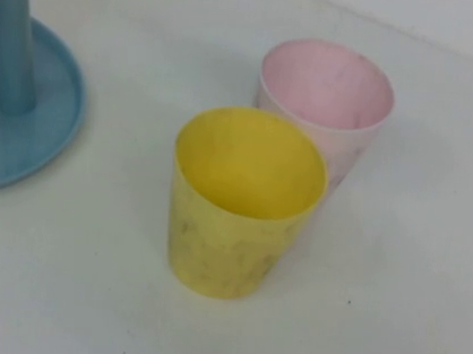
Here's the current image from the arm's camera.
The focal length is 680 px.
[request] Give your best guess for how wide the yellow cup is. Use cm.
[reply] 6.9
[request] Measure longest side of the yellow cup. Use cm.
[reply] 10.2
